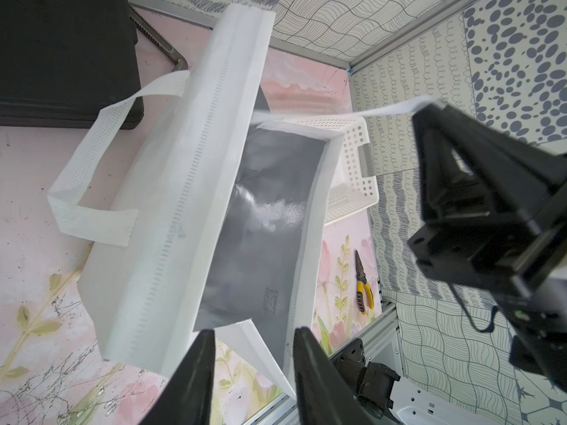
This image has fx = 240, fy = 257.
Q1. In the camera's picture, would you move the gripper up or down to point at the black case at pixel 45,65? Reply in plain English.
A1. Head up to aim at the black case at pixel 45,65.

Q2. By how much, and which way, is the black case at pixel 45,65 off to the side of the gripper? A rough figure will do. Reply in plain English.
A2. It's 9 in left.

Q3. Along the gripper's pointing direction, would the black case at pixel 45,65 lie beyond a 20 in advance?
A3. nope

